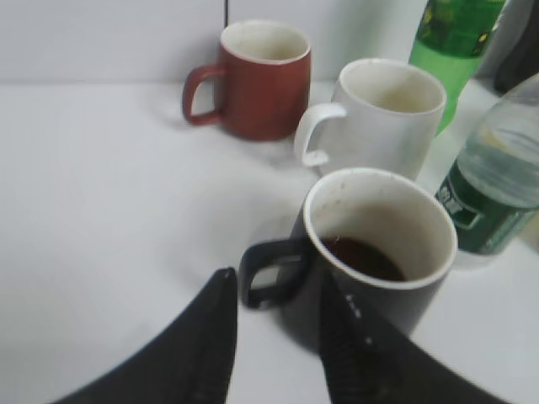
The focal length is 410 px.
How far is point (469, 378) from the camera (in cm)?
25.1
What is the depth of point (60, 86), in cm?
41.8
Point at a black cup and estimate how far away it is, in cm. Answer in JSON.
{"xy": [373, 206], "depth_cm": 26.2}
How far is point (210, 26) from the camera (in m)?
0.412
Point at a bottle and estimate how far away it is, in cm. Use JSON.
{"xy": [456, 29], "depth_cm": 33.2}
